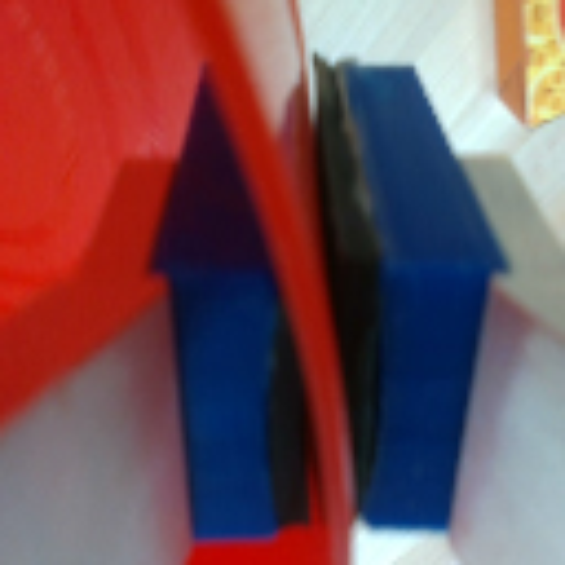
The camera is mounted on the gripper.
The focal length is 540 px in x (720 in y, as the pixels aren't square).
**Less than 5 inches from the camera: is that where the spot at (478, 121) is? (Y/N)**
N.

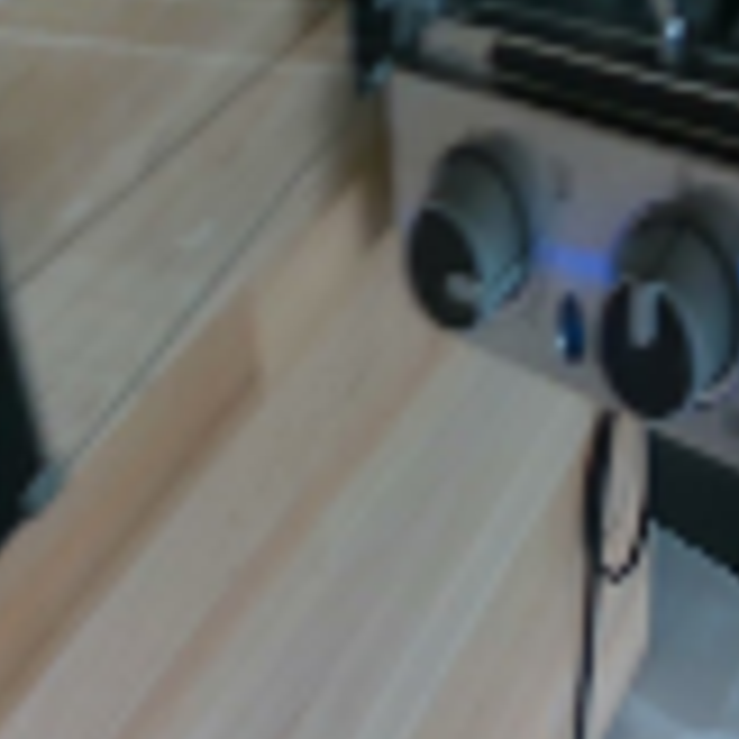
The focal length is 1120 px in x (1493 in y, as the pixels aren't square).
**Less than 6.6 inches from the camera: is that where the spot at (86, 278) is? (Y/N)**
N.

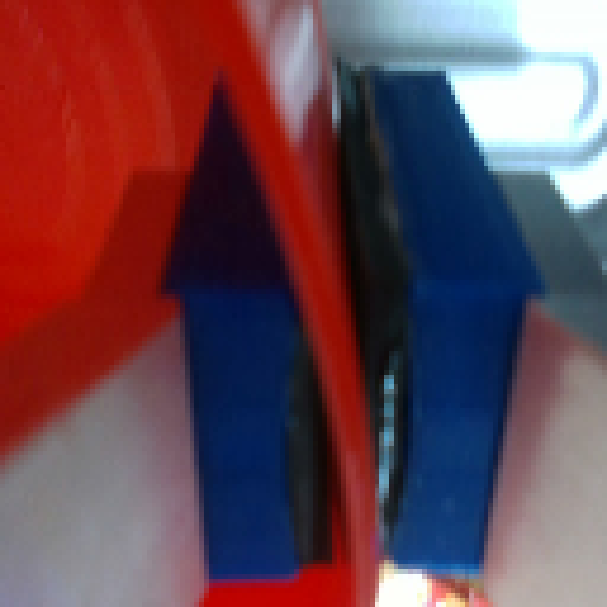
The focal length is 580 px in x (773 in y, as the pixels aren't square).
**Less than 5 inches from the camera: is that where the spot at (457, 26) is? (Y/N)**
N.

